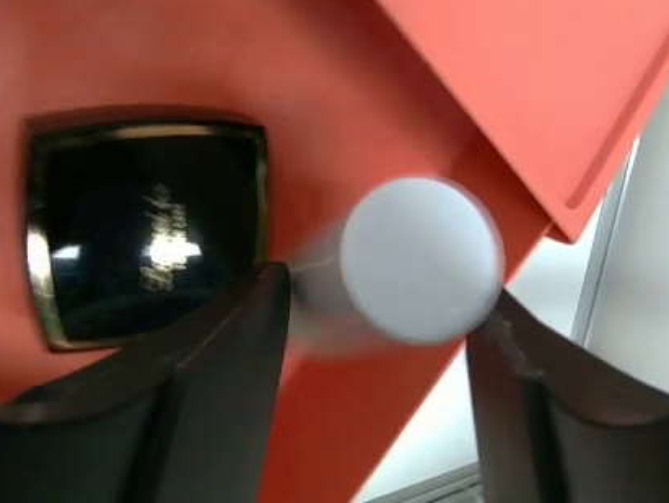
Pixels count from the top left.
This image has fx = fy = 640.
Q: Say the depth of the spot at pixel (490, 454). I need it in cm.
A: 10.5
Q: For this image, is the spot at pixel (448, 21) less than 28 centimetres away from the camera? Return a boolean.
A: True
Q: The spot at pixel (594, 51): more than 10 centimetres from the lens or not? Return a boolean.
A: True
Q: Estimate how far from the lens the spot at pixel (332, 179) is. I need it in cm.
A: 22.5
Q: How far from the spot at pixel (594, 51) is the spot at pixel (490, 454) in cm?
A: 12.6
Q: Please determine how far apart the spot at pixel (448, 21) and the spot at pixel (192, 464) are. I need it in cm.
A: 10.9
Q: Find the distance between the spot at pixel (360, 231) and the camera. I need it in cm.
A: 10.0
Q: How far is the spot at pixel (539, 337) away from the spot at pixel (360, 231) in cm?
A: 3.2
